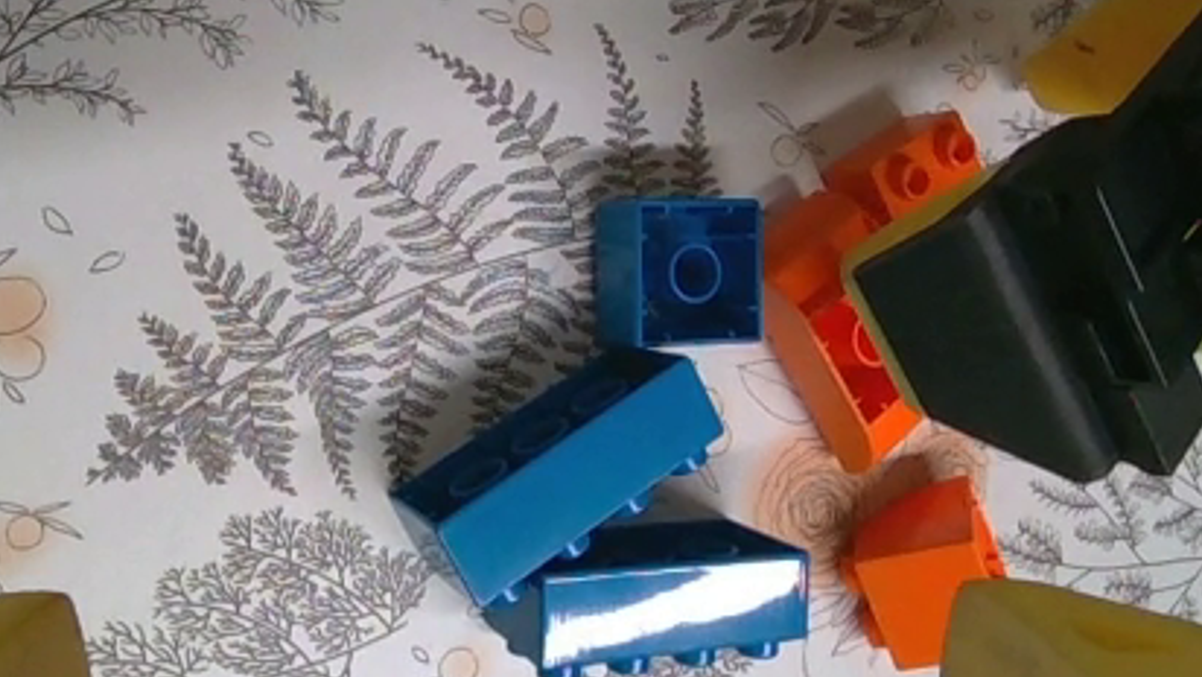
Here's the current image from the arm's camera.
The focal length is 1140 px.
What's the physical length of the blue lego located at column 579, row 459? I'd say 63 mm.
Estimate the true distance between the blue brick located at column 681, row 590 and the blue lego located at column 579, row 459. ~37 mm
what depth is the blue lego located at column 579, row 459 at The depth is 225 mm.
